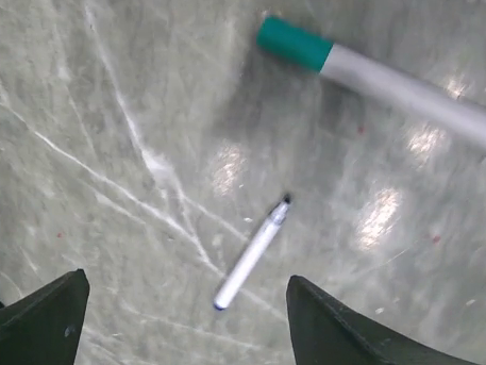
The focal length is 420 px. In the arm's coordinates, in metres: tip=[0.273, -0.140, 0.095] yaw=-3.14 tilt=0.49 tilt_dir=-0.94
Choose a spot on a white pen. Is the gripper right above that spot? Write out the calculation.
White pen: at (274, 220)
Where the gripper would land: (243, 195)
Error right in the image ≈ 0.019 m
Error up in the image ≈ -0.010 m
Image right, in the arm's axes = (cos(yaw), sin(yaw)) = (cos(-3.14), sin(-3.14)) = (-1.000, -0.002)
Image up, in the arm's axes = (-sin(yaw), cos(yaw)) = (0.002, -1.000)
Move = error right × image right + error up × image up = 0.019 × (-1.000, -0.002) + (-0.010) × (0.002, -1.000) = (-0.019, 0.010) m
Target = tip + move = (0.273, -0.140) + (-0.019, 0.010) = (0.254, -0.130) m
Length of the move = √((-0.019)² + 0.010²) = 0.021 m
Lined up (within 0.02 m)? 0.021 ≥ 0.02, so no
